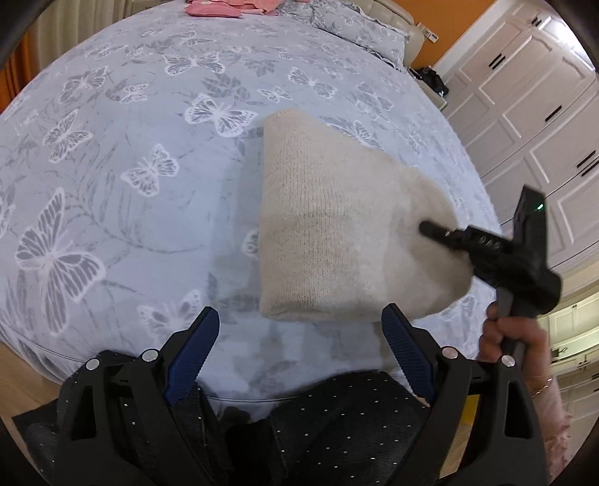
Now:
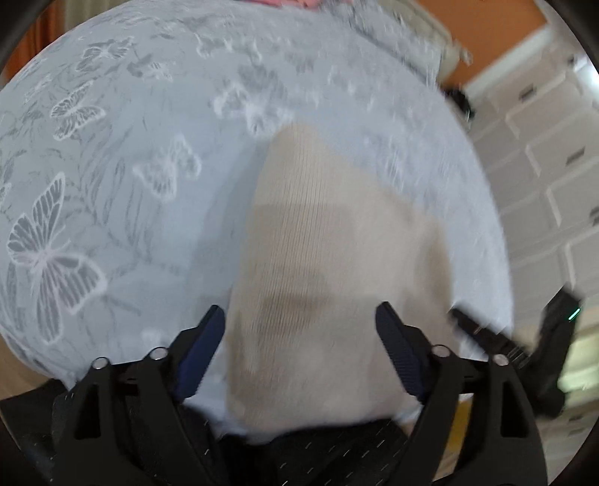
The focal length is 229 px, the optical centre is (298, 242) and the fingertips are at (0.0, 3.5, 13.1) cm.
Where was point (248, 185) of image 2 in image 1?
[219, 176]
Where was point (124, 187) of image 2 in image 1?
[115, 192]
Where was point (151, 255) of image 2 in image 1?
[142, 242]
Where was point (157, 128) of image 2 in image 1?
[138, 141]
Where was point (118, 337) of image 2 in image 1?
[116, 315]
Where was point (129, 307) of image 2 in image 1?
[126, 287]
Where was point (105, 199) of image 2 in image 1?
[100, 203]
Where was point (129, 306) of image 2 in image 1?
[126, 287]
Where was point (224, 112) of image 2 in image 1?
[193, 119]
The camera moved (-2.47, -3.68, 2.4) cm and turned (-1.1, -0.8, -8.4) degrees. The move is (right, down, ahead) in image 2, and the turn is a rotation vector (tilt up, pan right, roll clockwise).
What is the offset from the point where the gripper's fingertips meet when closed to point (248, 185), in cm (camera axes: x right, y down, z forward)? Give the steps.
Same point in image 1: (219, 176)
Lens distortion: too large to triangulate
Depth ≈ 23.0 cm
Right of the camera ≈ -5.3 cm
Down from the camera ≈ -5.9 cm
From the fingertips = (right, down, depth) − fingertips = (-5.3, -5.9, 23.0) − (0.0, 3.5, 13.1) = (-5.3, -9.4, 9.9) cm
Would closing now pinch that exact spot? no
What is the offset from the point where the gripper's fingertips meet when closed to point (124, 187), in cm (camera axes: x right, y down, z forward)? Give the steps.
Same point in image 1: (115, 192)
Lens distortion: too large to triangulate
Depth ≈ 16.8 cm
Right of the camera ≈ -16.7 cm
Down from the camera ≈ -5.3 cm
From the fingertips = (right, down, depth) − fingertips = (-16.7, -5.3, 16.8) − (0.0, 3.5, 13.1) = (-16.7, -8.8, 3.7) cm
Would closing now pinch that exact spot? no
